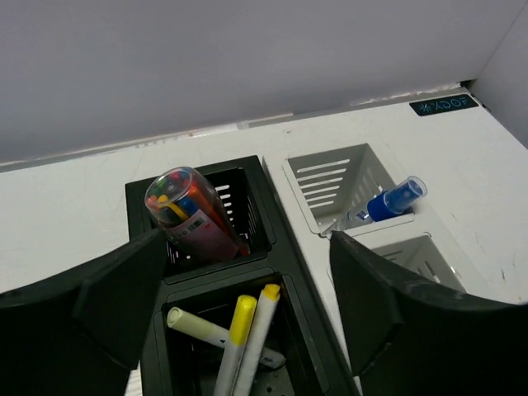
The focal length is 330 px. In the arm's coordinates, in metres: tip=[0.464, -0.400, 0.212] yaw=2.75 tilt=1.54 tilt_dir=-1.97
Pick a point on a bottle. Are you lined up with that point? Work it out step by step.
Bottle: pixel (389, 205)
Going straight down, the gripper lands at: (244, 296)
Gap right in the image ≈ 0.104 m
Gap up in the image ≈ 0.063 m
Image right, in the arm's axes = (cos(yaw), sin(yaw)) = (cos(2.75), sin(2.75)) = (-0.924, 0.382)
Image up, in the arm's axes = (-sin(yaw), cos(yaw)) = (-0.382, -0.924)
Move = gap right × image right + gap up × image up = 0.104 × (-0.924, 0.382) + 0.063 × (-0.382, -0.924) = (-0.120, -0.018) m
New position = tip + move = (0.464, -0.400) + (-0.120, -0.018) = (0.344, -0.418) m
Length of the move = √((-0.120)² + (-0.018)²) = 0.121 m
Lined up (within 0.02 m)? 0.121 ≥ 0.02, so no
